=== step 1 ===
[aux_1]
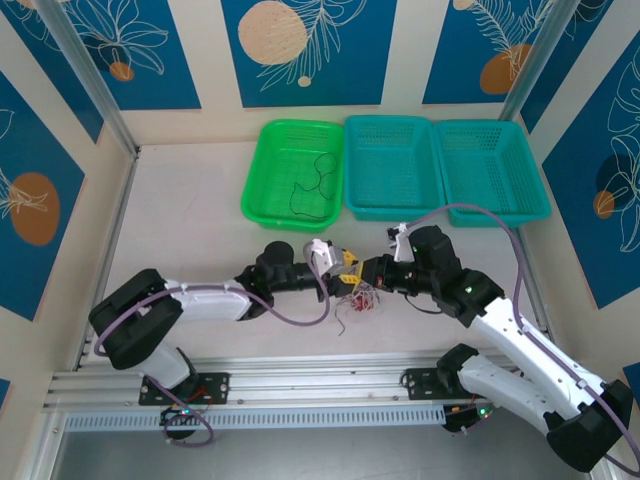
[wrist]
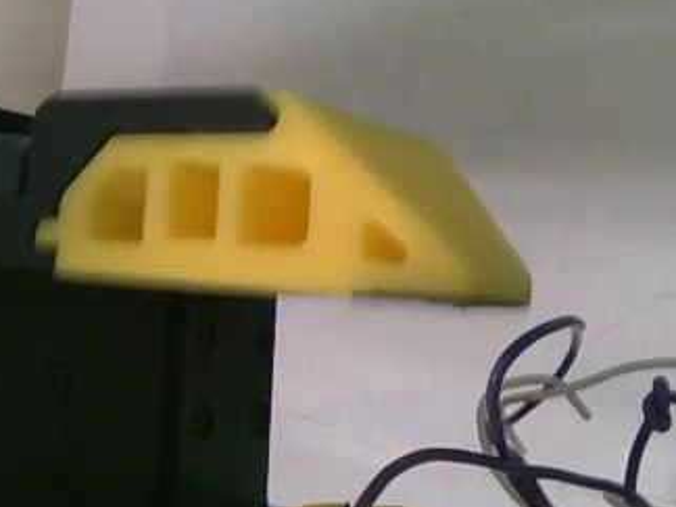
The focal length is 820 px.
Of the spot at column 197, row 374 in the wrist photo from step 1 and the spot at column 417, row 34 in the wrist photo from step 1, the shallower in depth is the spot at column 197, row 374 in the wrist photo from step 1.
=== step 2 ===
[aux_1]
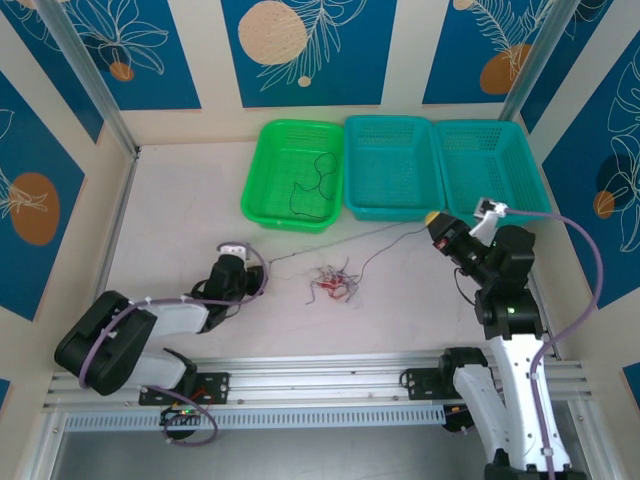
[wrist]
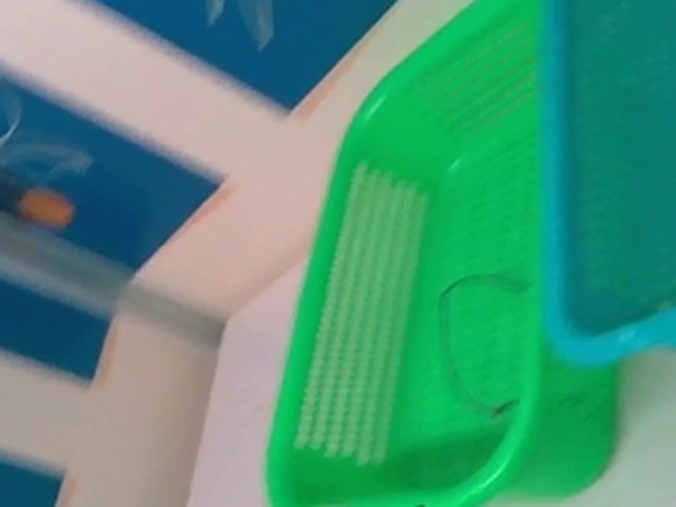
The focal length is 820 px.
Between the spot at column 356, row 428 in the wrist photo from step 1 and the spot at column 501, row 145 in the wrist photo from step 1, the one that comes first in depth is the spot at column 501, row 145 in the wrist photo from step 1.
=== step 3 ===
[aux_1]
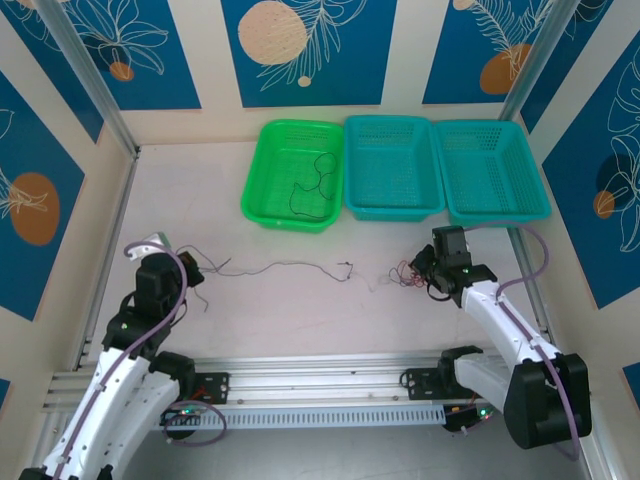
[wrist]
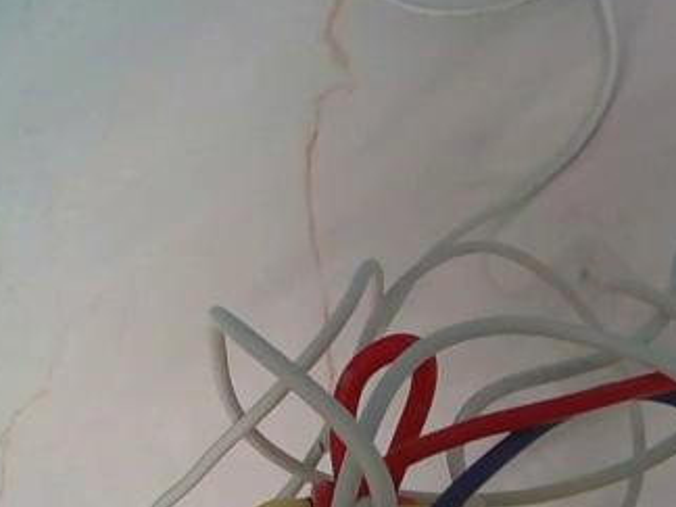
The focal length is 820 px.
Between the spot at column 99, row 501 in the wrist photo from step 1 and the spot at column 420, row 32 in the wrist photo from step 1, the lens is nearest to the spot at column 99, row 501 in the wrist photo from step 1.
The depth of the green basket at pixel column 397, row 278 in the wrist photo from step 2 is 667 mm.
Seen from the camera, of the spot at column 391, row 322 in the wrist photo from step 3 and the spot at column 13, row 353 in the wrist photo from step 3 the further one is the spot at column 13, row 353 in the wrist photo from step 3.
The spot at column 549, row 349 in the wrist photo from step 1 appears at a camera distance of 305 mm.
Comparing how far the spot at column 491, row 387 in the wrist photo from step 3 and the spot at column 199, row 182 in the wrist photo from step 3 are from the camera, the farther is the spot at column 199, row 182 in the wrist photo from step 3.
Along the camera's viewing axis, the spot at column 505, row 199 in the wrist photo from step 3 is 157 mm out.
